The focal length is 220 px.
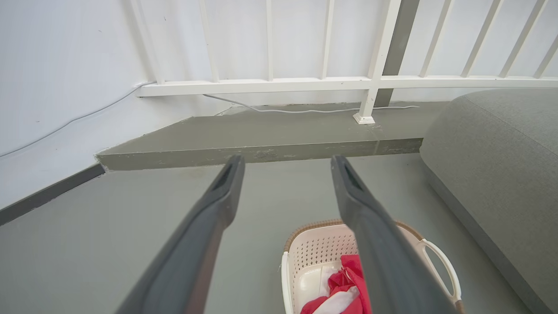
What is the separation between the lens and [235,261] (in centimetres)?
54.6

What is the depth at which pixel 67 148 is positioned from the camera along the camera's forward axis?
0.668 meters

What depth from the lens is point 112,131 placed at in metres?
0.745

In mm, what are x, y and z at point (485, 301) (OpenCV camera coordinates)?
(458, 322, 463)

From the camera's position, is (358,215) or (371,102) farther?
(371,102)

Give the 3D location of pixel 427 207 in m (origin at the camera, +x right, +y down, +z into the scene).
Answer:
(0.451, 0.154, 0.660)

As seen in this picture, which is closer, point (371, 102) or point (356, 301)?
point (356, 301)

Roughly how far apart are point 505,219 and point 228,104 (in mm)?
976

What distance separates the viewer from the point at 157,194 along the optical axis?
70.9 cm

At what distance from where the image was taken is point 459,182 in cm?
54.1

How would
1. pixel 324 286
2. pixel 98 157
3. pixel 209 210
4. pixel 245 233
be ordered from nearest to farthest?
1. pixel 209 210
2. pixel 324 286
3. pixel 245 233
4. pixel 98 157

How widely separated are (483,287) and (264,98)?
3.204ft

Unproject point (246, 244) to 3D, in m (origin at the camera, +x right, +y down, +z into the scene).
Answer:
(-0.084, 0.229, 0.581)

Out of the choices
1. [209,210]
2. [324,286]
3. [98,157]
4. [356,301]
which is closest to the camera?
[209,210]

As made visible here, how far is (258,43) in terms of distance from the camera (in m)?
0.909

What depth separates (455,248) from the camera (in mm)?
558

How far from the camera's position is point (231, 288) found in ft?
1.641

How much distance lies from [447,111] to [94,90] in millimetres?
1037

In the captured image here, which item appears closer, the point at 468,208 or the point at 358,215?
the point at 358,215

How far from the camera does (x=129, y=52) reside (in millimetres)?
673

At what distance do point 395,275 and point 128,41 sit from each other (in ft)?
2.863

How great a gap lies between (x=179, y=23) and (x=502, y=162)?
999mm

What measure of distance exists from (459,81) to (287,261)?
3.116 feet
